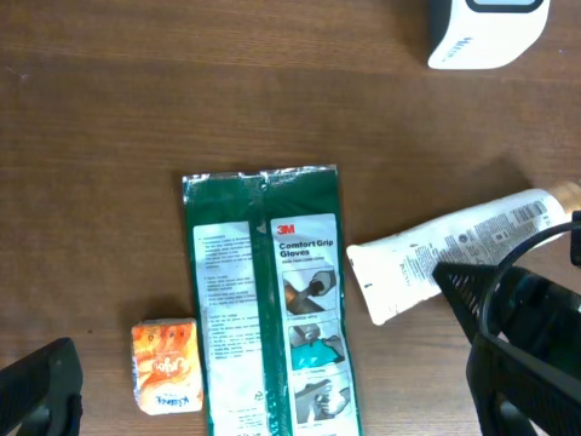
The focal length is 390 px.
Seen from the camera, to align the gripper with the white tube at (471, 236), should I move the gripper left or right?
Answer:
Right
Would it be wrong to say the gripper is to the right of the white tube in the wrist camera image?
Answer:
Yes
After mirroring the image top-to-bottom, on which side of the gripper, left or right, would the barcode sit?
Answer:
Right
